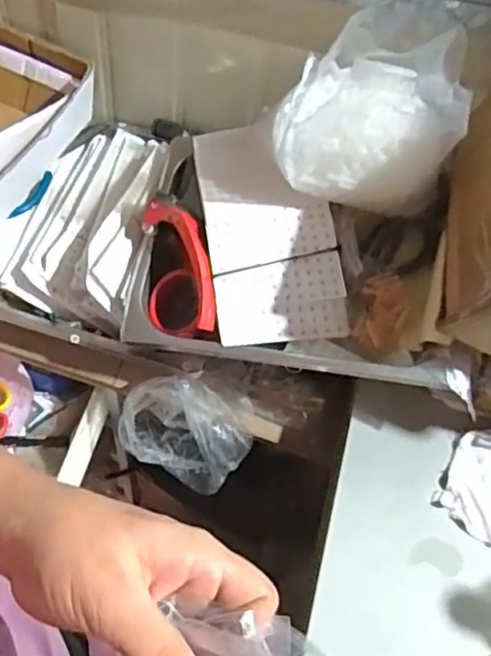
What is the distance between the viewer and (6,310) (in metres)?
0.65

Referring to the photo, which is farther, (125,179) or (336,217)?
(125,179)

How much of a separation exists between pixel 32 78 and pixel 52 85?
28mm

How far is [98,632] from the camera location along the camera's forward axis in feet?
0.78

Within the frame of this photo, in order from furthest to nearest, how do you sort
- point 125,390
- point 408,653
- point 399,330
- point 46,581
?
point 125,390 > point 399,330 > point 408,653 > point 46,581

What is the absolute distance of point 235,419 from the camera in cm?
69.1

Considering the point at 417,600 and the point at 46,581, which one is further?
the point at 417,600

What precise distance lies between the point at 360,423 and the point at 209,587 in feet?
1.29

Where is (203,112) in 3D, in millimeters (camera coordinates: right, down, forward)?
(-57, -275, 775)

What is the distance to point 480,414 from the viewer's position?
65.0 cm

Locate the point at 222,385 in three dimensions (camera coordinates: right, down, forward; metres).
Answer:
(-0.030, 0.063, 0.696)

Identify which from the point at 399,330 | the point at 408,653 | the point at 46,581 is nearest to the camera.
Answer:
the point at 46,581

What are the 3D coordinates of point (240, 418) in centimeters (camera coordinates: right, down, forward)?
(-0.9, 9.8, 69.1)

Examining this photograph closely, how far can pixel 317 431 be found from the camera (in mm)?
698

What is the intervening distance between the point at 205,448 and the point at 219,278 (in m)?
0.20

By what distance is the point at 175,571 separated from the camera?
0.26 meters

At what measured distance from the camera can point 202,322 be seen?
1.944ft

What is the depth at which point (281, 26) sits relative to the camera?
2.160ft

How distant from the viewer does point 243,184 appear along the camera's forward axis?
2.118 ft

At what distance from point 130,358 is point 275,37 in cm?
38.4

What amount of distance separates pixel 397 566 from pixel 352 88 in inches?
16.91

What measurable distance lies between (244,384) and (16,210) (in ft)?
1.09

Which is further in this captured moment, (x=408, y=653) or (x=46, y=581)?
(x=408, y=653)
